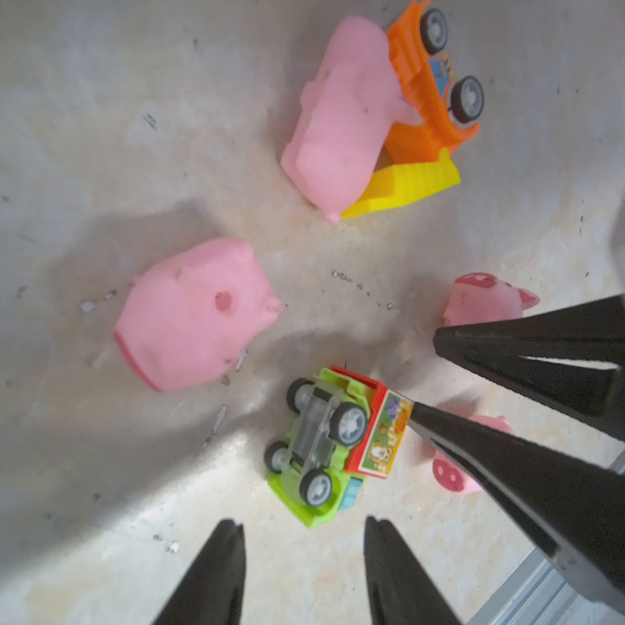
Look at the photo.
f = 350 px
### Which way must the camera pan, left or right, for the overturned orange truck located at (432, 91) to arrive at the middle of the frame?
Right.

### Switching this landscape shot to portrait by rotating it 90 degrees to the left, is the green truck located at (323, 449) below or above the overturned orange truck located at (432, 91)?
Below.

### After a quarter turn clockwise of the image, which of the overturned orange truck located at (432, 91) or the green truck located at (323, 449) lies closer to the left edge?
The green truck.

